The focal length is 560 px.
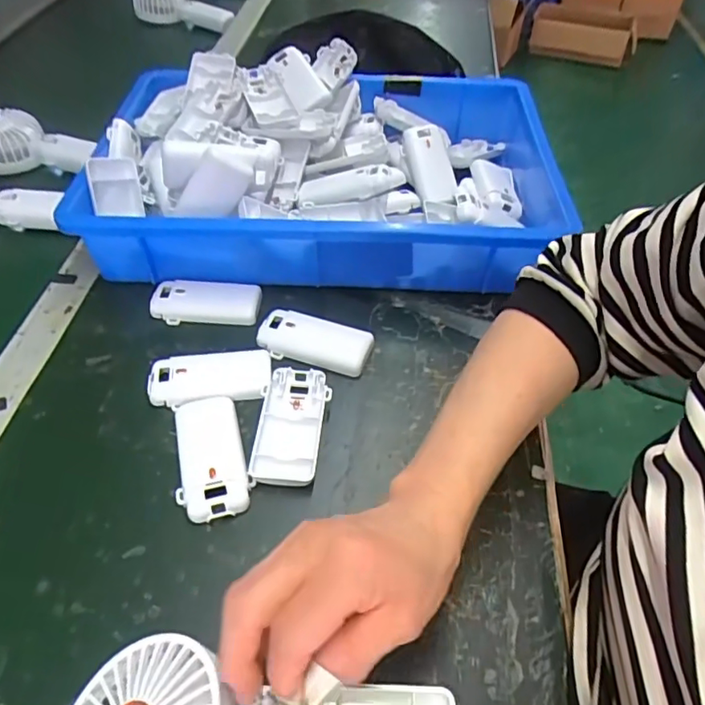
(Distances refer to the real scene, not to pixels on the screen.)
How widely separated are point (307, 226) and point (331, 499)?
21.5 centimetres

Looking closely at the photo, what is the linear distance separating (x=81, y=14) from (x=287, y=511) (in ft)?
3.759

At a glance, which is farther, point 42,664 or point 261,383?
point 261,383

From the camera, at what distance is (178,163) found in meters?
0.473

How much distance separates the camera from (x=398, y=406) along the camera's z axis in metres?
0.433

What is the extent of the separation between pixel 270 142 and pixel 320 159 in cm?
5.3

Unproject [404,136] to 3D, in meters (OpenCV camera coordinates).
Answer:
(0.056, -0.235, 0.610)

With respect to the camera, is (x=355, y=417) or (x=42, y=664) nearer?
(x=42, y=664)

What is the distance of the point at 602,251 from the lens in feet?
1.131

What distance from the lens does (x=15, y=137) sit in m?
0.674

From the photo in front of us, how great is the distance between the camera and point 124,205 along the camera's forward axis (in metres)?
0.522

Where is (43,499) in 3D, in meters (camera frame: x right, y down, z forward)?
(-0.210, 0.100, 0.381)

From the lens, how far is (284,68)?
0.613 metres

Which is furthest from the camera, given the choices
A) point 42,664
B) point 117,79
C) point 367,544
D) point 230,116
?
point 117,79

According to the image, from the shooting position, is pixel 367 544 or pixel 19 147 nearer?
pixel 367 544

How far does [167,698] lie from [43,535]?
0.540 ft

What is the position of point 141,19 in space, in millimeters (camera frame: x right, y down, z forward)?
(-402, -635, 1068)

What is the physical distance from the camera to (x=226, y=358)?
17.55 inches

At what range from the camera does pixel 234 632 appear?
0.235 m

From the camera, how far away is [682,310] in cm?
29.1

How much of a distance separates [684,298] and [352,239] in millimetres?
247

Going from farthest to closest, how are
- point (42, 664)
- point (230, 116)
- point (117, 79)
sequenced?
point (117, 79) → point (230, 116) → point (42, 664)

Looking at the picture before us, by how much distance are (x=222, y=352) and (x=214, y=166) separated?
0.511 ft
